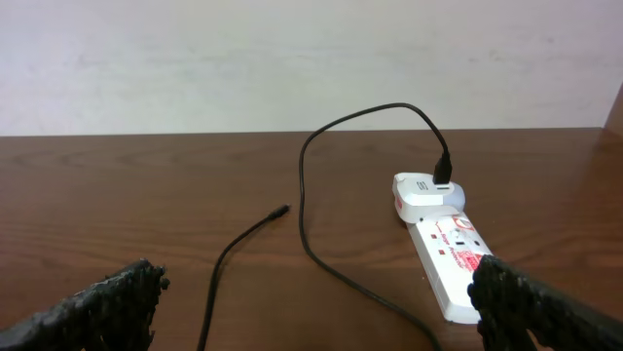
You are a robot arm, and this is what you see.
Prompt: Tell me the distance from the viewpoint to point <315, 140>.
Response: 584 millimeters or so.

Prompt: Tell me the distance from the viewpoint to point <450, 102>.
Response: 595 millimeters or so.

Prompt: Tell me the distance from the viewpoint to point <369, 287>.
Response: 300 millimeters or so.

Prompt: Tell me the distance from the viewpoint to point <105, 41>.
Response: 539 millimeters or so.

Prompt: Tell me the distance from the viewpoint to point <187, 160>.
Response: 535 millimeters or so.

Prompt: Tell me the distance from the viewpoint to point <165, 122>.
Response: 615 millimeters or so.

